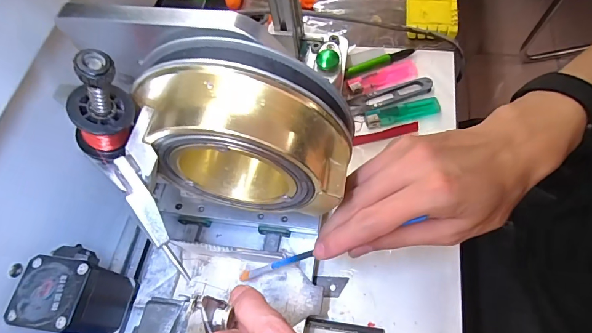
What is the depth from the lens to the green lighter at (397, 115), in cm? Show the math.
Edges: (364, 121), (440, 105)
Real span parallel to the image plane ~ 8.1 cm
Span in the image = sqrt((440 - 364)**2 + (121 - 105)**2) = 78 px
Focal length ~ 370 px
Depth = focal length * real span / span in the image = 370 * 8.1 / 78 = 38.4 cm
